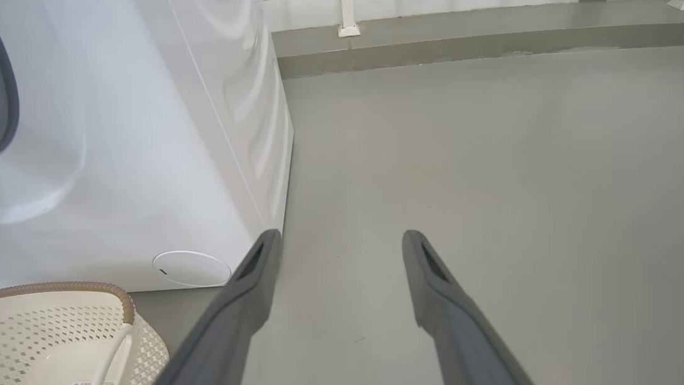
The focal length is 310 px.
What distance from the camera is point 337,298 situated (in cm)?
46.2

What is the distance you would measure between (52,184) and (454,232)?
0.552 meters

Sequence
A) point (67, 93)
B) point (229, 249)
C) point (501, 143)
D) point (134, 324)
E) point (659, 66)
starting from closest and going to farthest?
point (67, 93) < point (134, 324) < point (229, 249) < point (501, 143) < point (659, 66)

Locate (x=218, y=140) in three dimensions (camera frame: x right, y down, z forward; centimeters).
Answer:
(-12.2, -5.0, 29.9)

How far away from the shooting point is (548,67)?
88.0 centimetres

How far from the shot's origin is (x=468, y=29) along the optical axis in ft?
3.156

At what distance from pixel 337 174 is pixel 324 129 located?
0.585 ft

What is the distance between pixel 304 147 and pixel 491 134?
422 millimetres

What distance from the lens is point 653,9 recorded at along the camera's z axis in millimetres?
948

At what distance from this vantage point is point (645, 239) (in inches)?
18.59

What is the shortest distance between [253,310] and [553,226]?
1.852 ft

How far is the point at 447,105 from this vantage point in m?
0.796

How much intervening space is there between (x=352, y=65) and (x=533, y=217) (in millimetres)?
699

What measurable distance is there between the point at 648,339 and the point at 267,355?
19.12 inches

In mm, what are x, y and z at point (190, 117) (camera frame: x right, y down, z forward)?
(-129, -64, 256)

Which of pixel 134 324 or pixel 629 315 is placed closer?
pixel 134 324

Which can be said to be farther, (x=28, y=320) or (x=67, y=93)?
(x=28, y=320)

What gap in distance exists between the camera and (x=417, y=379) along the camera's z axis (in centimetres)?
37.8

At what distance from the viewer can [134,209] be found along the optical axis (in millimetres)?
334

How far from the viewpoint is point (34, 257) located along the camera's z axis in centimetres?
39.7

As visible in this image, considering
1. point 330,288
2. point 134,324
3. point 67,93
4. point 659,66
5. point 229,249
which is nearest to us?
point 67,93

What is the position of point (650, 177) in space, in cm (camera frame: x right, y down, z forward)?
(55.8, -2.8, 55.6)
